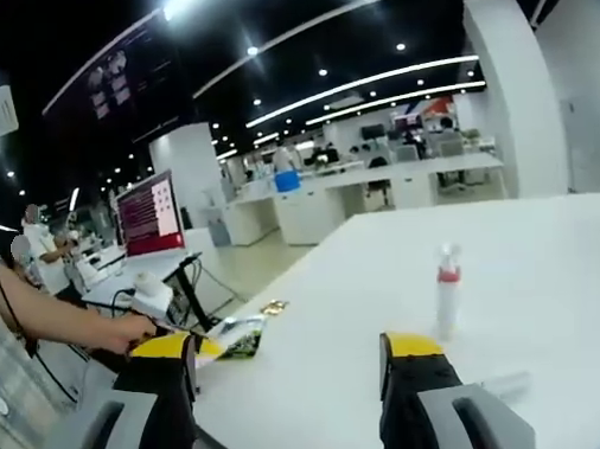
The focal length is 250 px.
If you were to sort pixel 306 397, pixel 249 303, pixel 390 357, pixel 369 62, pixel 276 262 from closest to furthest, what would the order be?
1. pixel 390 357
2. pixel 306 397
3. pixel 249 303
4. pixel 276 262
5. pixel 369 62

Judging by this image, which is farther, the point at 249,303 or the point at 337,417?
the point at 249,303

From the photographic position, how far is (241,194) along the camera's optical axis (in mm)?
4032

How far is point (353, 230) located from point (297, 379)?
0.782m

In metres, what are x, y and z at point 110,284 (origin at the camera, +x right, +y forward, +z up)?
(-0.535, 0.551, -0.172)

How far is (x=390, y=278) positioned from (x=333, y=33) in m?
3.723

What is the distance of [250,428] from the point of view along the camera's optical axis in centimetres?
27.4

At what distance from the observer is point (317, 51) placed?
3.366m

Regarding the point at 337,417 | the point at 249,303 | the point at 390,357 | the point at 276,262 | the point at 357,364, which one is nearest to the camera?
the point at 390,357

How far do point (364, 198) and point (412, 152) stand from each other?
1297 mm

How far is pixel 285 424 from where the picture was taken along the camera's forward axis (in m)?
0.275

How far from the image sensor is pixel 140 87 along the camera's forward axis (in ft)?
1.580

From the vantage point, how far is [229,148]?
5.104 metres

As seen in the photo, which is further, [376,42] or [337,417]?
[376,42]

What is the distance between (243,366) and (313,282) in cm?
33.9

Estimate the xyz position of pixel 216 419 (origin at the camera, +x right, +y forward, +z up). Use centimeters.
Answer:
(-12.8, 29.3, -31.2)

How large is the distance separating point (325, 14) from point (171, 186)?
8.933 feet

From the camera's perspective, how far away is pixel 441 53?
3.309 metres

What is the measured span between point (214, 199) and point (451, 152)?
160.93 inches

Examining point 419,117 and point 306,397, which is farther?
point 419,117

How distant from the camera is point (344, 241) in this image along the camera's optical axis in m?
0.977

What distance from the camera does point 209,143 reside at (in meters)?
4.765

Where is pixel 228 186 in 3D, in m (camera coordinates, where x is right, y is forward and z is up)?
(-1.230, 4.176, 0.657)
